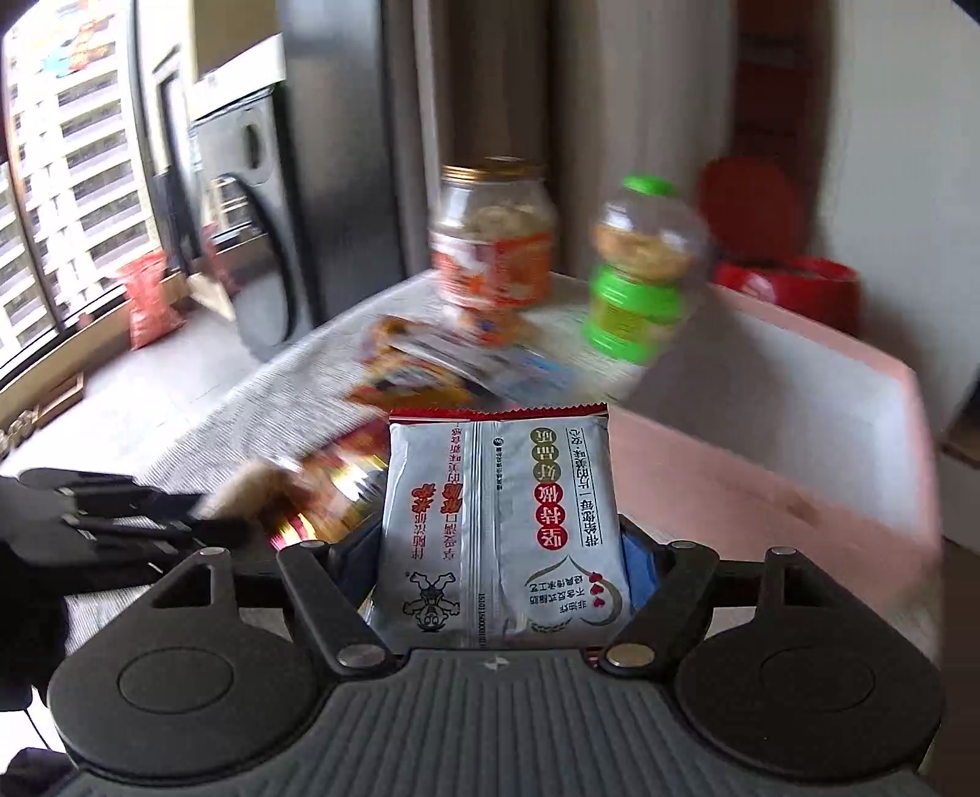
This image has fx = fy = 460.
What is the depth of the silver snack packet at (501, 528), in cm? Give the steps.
Real size ≈ 5.8 cm
Opposite edges: (384, 532), (618, 525)
Size in pixels = √((618 − 384)² + (532 − 525)²) = 234 px
Distance = focal length × real size / size in pixels = 460 × 5.8 / 234 = 11.4 cm
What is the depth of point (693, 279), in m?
0.338
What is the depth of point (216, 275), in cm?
139.8
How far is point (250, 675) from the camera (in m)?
0.046
